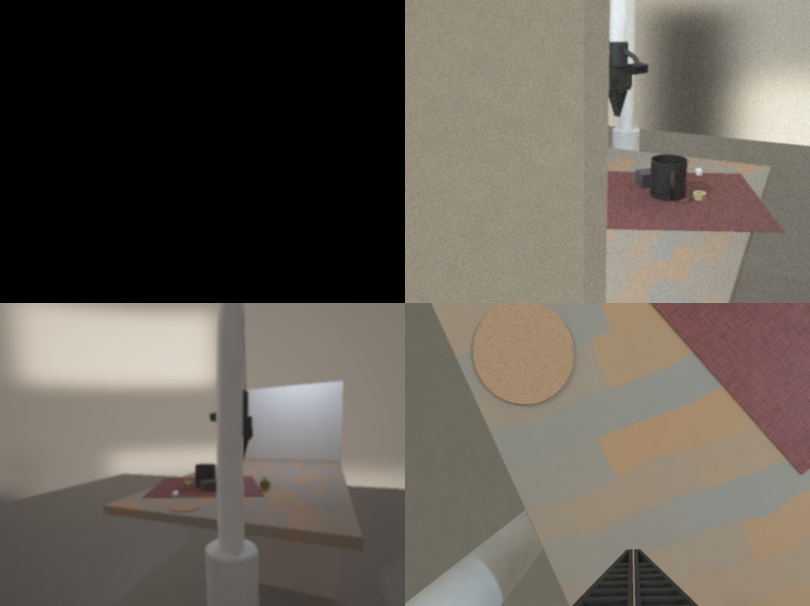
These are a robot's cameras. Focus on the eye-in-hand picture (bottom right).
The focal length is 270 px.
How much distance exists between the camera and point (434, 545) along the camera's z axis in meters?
1.310

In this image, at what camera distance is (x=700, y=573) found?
249 mm

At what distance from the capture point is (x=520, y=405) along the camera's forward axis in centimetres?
24.9

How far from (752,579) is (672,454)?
0.143 m

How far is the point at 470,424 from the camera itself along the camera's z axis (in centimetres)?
122.7

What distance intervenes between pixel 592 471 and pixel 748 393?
155 mm

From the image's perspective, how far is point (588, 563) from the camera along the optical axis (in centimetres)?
25.9

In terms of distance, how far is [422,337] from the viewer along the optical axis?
1206mm

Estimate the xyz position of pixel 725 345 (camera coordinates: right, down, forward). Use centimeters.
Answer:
(10.1, -9.3, 22.3)

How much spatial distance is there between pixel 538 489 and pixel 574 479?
0.117 feet

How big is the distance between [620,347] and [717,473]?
14.1cm

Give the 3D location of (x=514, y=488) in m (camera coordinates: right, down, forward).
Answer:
(-0.412, 0.151, 1.239)

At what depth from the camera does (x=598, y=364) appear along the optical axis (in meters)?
0.238

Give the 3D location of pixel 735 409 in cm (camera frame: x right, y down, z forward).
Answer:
(11.3, -3.9, 22.9)

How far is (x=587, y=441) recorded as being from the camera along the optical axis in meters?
0.246

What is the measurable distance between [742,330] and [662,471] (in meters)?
0.139

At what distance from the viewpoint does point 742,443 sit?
23.2 cm
